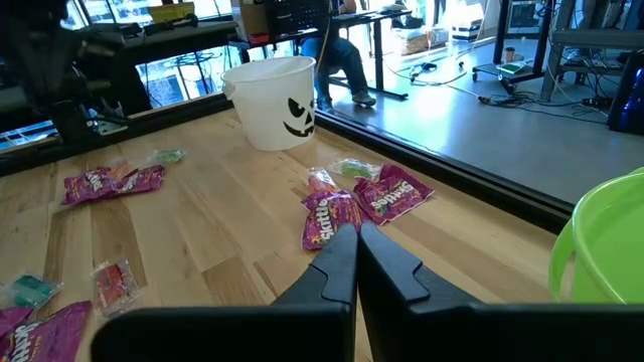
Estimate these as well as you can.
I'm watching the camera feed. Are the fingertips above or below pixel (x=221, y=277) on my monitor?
above
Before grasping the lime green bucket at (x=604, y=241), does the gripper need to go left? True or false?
false
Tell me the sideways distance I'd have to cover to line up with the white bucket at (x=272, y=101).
left by 8.7 cm
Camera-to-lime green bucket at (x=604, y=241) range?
16.7 cm
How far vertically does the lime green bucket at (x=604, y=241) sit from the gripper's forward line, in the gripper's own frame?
down by 3.2 cm
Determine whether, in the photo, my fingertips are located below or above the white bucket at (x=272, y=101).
below
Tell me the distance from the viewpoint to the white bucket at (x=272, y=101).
46.5 cm
